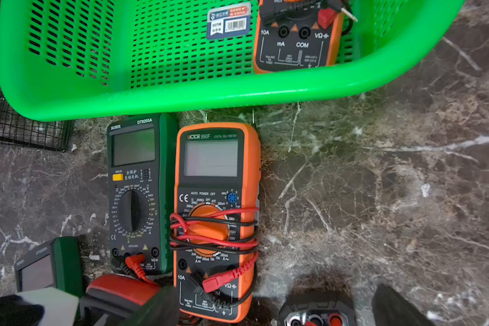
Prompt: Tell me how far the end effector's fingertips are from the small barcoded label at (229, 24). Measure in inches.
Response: 10.4in

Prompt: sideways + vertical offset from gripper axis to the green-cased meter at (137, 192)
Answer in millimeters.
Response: 157mm to the left and 29mm down

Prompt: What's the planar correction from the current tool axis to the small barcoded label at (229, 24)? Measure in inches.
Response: 2.1in to the left and 5.1in up

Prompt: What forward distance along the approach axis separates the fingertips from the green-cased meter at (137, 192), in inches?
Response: 5.5in

